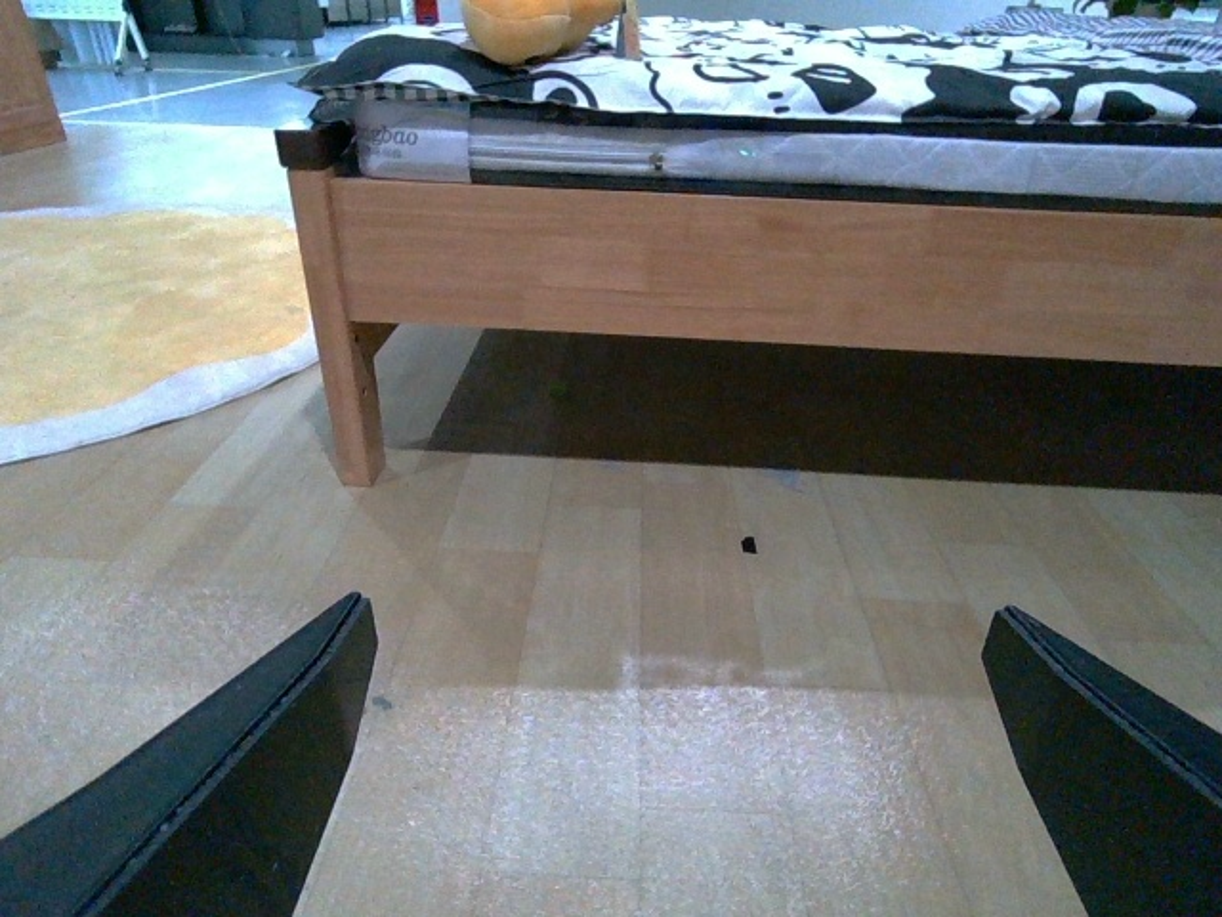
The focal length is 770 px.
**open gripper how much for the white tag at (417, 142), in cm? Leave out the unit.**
7.3

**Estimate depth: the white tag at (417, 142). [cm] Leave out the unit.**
78.0

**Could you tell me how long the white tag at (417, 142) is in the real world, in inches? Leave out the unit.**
4.6

